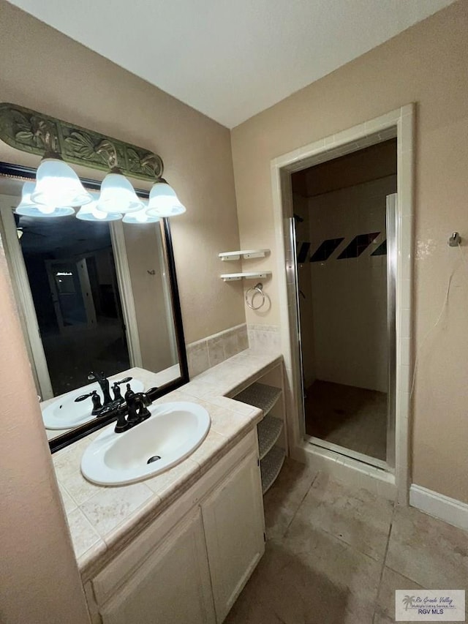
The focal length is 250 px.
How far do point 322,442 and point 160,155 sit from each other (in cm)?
224

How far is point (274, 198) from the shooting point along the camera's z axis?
5.46ft

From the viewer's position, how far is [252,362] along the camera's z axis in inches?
68.6

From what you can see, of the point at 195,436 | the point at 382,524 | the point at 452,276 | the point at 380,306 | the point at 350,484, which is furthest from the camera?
the point at 380,306

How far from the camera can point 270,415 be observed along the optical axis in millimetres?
1944

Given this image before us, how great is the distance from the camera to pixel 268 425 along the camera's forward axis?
1.85 meters

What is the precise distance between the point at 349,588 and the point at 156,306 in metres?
1.64

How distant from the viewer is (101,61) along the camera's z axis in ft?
3.77

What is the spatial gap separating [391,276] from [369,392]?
5.90 feet

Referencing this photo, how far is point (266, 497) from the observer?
5.42 feet

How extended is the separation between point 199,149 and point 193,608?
2.21 meters

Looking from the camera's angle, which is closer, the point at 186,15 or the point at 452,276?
the point at 186,15

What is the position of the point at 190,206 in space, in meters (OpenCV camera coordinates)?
(-0.28, -0.67, 1.57)

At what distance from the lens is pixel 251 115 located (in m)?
1.67

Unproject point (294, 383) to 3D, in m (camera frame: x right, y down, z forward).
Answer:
(0.45, 0.53, 1.84)

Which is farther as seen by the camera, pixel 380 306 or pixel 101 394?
pixel 380 306

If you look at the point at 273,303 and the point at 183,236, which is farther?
the point at 273,303

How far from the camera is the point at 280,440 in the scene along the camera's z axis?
77.0 inches

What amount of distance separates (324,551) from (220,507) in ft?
2.59

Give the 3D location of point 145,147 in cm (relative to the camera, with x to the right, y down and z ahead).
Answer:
(-48, -88, 134)

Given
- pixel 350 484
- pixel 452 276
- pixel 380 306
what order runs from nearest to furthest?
pixel 452 276 → pixel 350 484 → pixel 380 306

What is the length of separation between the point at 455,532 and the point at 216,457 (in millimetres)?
1459

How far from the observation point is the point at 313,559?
50.0 inches
